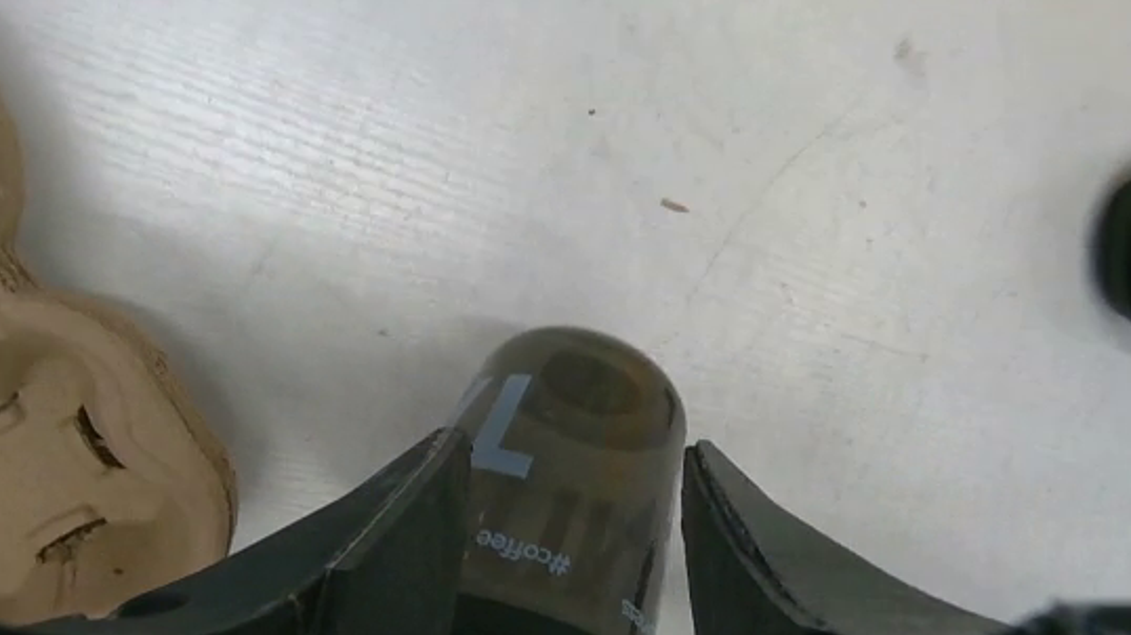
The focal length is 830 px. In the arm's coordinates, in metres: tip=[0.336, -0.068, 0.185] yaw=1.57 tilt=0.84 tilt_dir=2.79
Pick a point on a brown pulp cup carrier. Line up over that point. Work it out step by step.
Brown pulp cup carrier: at (85, 486)
Spot straight below the gripper: (469, 381)
Gap right in the picture ≈ -0.109 m
Gap up in the picture ≈ -0.035 m
Picture right, in the arm's axes = (cos(yaw), sin(yaw)) = (cos(1.57), sin(1.57)) = (0.001, 1.000)
Picture up, in the arm's axes = (-sin(yaw), cos(yaw)) = (-1.000, 0.001)
Move = gap right × picture right + gap up × picture up = -0.109 × (0.001, 1.000) + (-0.035) × (-1.000, 0.001) = (0.035, -0.109) m
New position = tip + move = (0.336, -0.068) + (0.035, -0.109) = (0.371, -0.177) m
Distance to move = √(0.035² + (-0.109)²) = 0.114 m
Lined up to begin with (within 0.02 m)? 0.114 ≥ 0.02, so no
